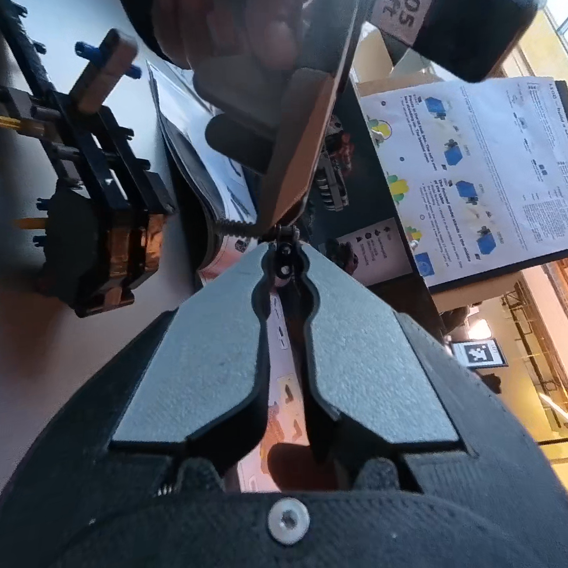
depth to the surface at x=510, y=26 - 7 inches
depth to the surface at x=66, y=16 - 9 inches
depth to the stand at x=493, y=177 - 20 inches
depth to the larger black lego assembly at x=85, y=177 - 5 inches
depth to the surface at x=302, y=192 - 6 inches
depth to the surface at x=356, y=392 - 3 inches
